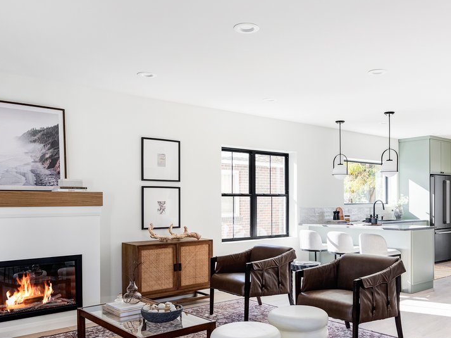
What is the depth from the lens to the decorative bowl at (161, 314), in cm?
308.8
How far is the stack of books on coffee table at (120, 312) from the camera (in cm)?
333.4
